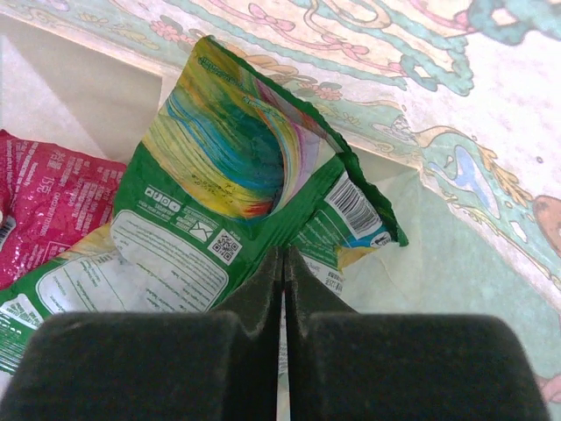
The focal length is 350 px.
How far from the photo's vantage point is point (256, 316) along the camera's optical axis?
76 millimetres

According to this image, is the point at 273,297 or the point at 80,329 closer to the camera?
the point at 80,329

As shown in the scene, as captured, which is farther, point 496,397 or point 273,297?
point 273,297

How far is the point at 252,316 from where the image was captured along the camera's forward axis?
76 mm

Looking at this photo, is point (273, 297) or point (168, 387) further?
point (273, 297)

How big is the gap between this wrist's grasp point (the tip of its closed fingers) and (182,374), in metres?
0.12

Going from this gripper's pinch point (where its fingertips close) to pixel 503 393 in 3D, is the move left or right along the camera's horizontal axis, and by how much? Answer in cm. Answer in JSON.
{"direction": "right", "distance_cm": 2.0}

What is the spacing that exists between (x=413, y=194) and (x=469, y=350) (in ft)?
1.09

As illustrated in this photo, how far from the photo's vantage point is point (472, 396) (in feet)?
0.10

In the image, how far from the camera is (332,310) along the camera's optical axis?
0.262ft

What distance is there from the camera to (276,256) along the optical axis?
12.8cm

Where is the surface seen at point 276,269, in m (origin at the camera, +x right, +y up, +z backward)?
(-0.003, -0.018, -0.113)

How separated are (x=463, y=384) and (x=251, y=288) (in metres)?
0.07

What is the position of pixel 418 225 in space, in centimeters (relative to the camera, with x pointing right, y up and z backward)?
(12.6, -1.0, -32.7)

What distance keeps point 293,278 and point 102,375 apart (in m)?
0.07

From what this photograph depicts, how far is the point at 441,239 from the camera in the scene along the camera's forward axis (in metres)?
0.34

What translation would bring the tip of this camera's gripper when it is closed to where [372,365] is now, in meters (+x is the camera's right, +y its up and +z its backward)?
(0.009, 0.002, 0.118)

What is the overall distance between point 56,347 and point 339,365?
0.03 m

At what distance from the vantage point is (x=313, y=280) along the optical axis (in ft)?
0.34

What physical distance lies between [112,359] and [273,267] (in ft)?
0.28

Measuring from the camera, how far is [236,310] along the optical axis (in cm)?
8.0

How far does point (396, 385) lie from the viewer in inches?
1.20

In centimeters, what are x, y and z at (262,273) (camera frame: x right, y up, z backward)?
(-0.8, -1.8, -11.0)
